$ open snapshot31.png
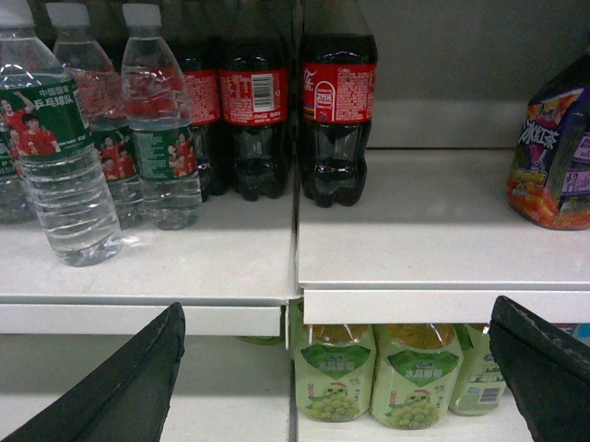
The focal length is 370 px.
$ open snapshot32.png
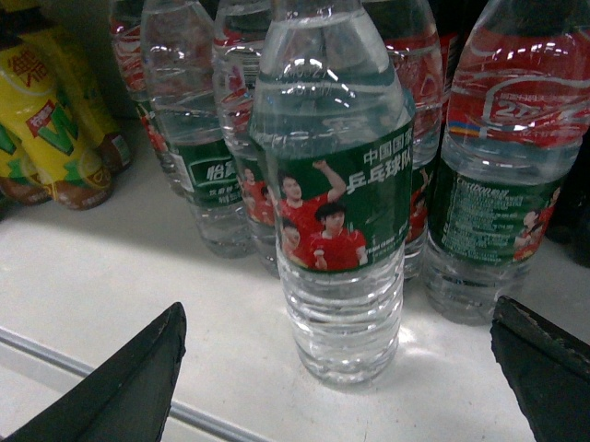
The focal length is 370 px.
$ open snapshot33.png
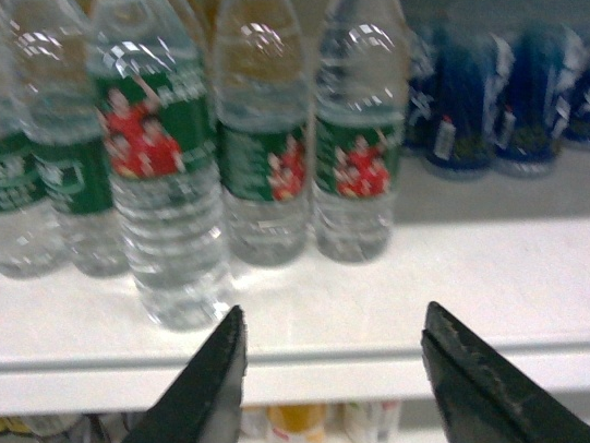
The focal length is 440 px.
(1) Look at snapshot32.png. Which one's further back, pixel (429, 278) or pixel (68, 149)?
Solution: Pixel (68, 149) is the more distant one.
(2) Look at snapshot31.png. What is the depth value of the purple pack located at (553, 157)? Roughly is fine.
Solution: Its depth is about 0.38 meters.
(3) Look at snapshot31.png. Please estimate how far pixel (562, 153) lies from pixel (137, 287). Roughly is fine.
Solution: Roughly 0.43 meters.
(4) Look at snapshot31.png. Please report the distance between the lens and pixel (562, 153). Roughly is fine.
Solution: Looks like 0.37 meters.
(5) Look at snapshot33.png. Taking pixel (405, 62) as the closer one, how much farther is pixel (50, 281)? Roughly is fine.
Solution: Roughly 0.05 meters.
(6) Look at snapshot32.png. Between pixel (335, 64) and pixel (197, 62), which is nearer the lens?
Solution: pixel (335, 64)
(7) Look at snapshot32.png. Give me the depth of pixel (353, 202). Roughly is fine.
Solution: Depth: 0.13 meters.
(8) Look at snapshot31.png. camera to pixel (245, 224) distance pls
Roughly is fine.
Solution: Its depth is about 0.44 meters.
